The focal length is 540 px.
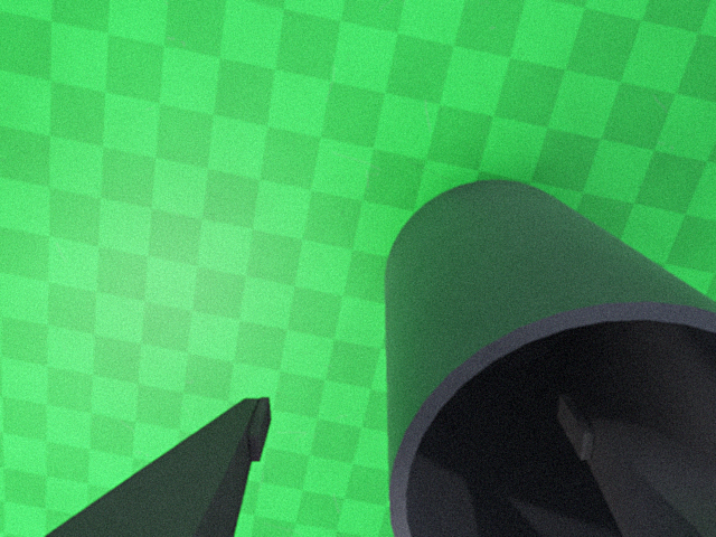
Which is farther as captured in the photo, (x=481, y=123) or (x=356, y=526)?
(x=356, y=526)

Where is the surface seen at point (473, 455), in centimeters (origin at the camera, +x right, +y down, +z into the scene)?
(3.3, 5.4, 15.5)

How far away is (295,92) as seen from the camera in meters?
0.18

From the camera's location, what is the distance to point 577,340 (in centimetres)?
18.9

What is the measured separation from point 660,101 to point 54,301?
0.23 metres

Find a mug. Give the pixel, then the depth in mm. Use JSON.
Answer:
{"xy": [503, 422], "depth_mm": 174}

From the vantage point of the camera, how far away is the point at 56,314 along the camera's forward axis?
0.681ft

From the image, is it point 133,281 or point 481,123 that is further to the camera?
point 133,281

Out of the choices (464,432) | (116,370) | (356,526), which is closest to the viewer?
(464,432)

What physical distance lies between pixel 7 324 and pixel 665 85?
0.825ft

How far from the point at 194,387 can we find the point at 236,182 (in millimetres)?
86

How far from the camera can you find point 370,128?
180 millimetres

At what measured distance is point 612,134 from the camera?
0.585ft

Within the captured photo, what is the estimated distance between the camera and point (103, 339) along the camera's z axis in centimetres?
21.0

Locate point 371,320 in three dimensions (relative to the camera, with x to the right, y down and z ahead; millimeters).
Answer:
(5, 20, 203)

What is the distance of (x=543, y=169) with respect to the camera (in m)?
0.18

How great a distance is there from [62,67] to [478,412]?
17.9 centimetres

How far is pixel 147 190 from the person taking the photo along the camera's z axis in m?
0.19
